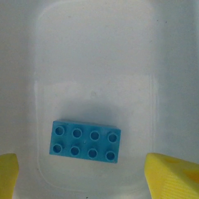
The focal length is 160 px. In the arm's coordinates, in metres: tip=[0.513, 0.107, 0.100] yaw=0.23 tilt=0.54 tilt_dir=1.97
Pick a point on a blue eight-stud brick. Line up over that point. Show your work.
Blue eight-stud brick: pixel (86, 146)
Spot straight below the gripper: (87, 142)
Gap right in the picture ~ -0.002 m
Gap up in the picture ~ -0.003 m
Picture right, in the arm's axes = (cos(yaw), sin(yaw)) = (cos(0.23), sin(0.23)) = (0.974, 0.228)
Picture up, in the arm's axes = (-sin(yaw), cos(yaw)) = (-0.228, 0.974)
Move = gap right * picture right + gap up * picture up = -0.002 * (0.974, 0.228) + (-0.003) * (-0.228, 0.974) = (-0.001, -0.003) m
New position = tip + move = (0.513, 0.107) + (-0.001, -0.003) = (0.512, 0.104) m
Length of the move = sqrt((-0.001)**2 + (-0.003)**2) = 0.003 m
Lined up already (within 0.02 m)? 0.003 < 0.02, so yes
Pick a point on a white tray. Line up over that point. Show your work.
White tray: pixel (90, 62)
Spot straight below the gripper: (87, 142)
Gap right in the picture ~ 0.004 m
Gap up in the picture ~ 0.081 m
Picture right, in the arm's axes = (cos(yaw), sin(yaw)) = (cos(0.23), sin(0.23)) = (0.974, 0.228)
Picture up, in the arm's axes = (-sin(yaw), cos(yaw)) = (-0.228, 0.974)
Move = gap right * picture right + gap up * picture up = 0.004 * (0.974, 0.228) + 0.081 * (-0.228, 0.974) = (-0.015, 0.080) m
New position = tip + move = (0.513, 0.107) + (-0.015, 0.080) = (0.498, 0.187) m
Length of the move = sqrt((-0.015)**2 + 0.080**2) = 0.081 m
Lined up already (within 0.02 m)? 0.081 >= 0.02, so no
